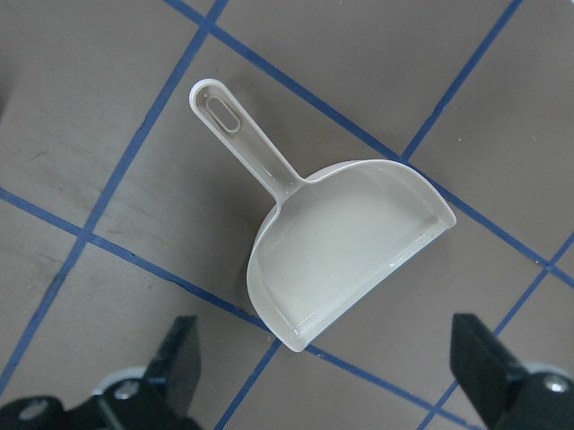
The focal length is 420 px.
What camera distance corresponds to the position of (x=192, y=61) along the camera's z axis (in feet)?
1.256

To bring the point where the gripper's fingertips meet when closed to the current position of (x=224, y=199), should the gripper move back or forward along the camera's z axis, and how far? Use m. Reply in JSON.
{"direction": "forward", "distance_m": 0.263}

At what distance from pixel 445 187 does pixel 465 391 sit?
13.91 inches

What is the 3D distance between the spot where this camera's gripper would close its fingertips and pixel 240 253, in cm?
28.9

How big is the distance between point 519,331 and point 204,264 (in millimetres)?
397

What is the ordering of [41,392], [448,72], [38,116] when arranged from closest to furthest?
[38,116] → [448,72] → [41,392]

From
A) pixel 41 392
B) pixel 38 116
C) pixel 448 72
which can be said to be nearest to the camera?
pixel 38 116

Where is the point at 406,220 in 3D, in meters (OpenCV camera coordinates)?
(0.122, 0.007, 0.456)

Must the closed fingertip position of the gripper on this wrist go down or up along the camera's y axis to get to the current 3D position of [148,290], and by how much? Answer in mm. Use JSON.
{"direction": "down", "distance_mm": 41}

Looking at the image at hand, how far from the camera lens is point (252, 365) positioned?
0.478m

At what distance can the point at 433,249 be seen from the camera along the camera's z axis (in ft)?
1.545

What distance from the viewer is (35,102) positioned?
0.372m

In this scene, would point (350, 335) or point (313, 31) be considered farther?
point (350, 335)

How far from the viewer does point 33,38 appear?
1.175ft

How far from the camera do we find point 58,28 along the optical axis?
14.13 inches

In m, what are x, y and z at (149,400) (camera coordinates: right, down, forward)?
(-0.032, 0.041, 0.091)

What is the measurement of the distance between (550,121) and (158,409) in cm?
49.6

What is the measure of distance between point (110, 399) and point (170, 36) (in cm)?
35.3

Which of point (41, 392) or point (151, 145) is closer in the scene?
point (151, 145)

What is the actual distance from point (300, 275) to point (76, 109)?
27.1 cm

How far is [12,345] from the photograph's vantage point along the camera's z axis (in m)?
0.430

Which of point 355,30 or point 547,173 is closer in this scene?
point 355,30

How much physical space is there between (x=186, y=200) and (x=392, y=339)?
0.945ft

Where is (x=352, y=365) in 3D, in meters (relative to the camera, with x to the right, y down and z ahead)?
(0.069, 0.181, 0.499)

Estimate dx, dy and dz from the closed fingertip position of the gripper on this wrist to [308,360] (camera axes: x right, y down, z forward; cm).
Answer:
(0.6, 13.1, 32.8)

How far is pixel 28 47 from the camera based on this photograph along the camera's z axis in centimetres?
35.9

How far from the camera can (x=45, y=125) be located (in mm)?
379
